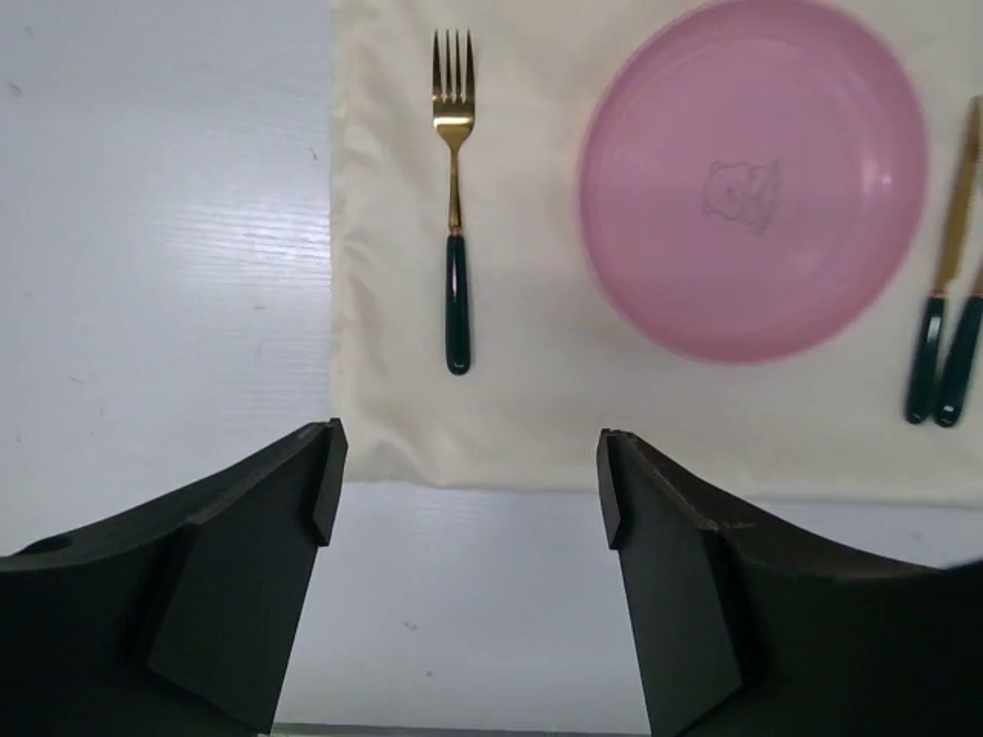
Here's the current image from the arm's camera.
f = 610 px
Along the approach direction, how far must the gripper still advance to reach the fork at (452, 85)?
Options: 73.5 cm | 26.1 cm | 123.4 cm | 43.8 cm
26.1 cm
fingers to the pink plate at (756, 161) how far
Options: 52.8 cm | 16.5 cm | 9.2 cm | 29.5 cm
29.5 cm
After going 20 cm forward, am I still short of the cloth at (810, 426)?
Options: Yes | No
No
I'm aiming for the fork: left or right from here?
Options: left | right
left
